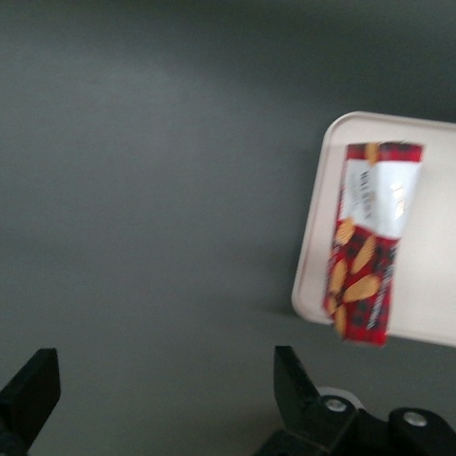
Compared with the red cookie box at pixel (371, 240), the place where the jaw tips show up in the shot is lower.
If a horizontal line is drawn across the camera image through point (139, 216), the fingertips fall below it.
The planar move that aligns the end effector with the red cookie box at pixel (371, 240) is 19.4 cm to the right and 1.1 cm up.
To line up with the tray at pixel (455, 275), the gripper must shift right.
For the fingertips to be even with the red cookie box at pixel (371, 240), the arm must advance 20.5 cm.
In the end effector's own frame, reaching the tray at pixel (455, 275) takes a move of 34.4 cm to the right, 4.9 cm down and 28.6 cm forward.
